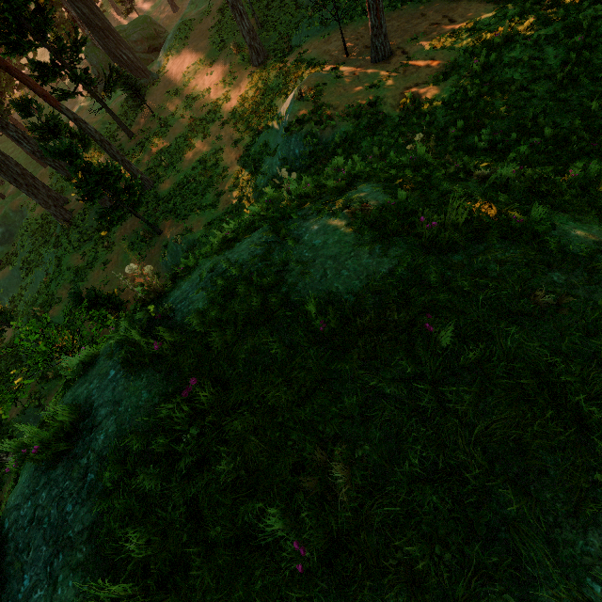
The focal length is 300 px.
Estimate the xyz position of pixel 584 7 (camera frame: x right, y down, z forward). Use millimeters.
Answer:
(7935, -8198, 8422)

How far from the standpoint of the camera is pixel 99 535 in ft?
8.81

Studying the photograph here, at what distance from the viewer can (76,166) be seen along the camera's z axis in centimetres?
1317

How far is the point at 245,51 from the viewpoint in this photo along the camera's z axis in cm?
2236

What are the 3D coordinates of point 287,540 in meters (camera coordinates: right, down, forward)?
(-0.09, 1.62, 2.04)

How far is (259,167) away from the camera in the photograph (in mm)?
15195

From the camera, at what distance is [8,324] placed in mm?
16781

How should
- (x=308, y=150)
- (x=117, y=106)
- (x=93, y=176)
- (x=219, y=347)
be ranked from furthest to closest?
(x=117, y=106) → (x=93, y=176) → (x=308, y=150) → (x=219, y=347)

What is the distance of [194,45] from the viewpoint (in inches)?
1018

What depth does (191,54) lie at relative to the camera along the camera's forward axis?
25.5 m

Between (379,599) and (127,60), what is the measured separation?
113 feet

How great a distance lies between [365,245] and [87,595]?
4320 millimetres

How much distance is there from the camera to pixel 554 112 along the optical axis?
24.8 feet

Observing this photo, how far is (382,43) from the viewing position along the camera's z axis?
12.7 metres

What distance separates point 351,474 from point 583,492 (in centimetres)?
146

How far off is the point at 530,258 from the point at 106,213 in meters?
17.4

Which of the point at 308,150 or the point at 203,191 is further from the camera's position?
the point at 203,191

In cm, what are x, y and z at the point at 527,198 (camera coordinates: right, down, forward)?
(330, -150, 439)

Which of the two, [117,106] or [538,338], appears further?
[117,106]

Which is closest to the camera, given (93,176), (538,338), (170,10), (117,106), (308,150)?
(538,338)

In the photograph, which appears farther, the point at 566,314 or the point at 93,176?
the point at 93,176

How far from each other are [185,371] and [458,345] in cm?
284

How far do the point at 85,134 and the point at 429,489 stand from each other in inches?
1040
